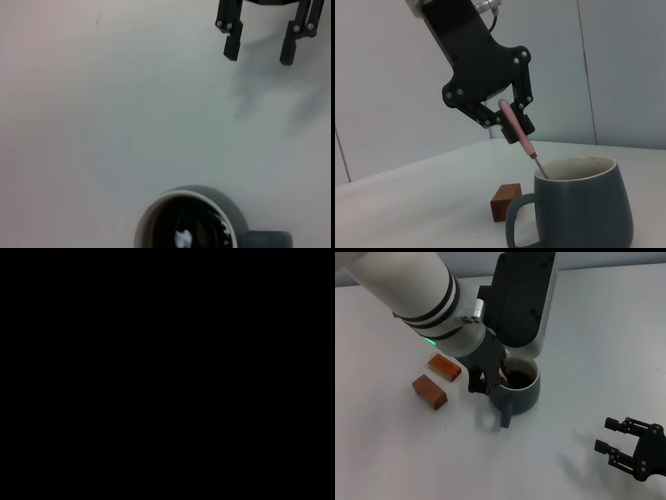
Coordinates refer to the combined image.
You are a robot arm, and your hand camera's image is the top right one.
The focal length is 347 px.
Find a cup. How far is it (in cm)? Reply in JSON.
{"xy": [583, 221], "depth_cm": 31.8}
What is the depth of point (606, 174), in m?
0.320
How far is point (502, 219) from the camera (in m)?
0.473
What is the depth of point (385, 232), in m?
0.507
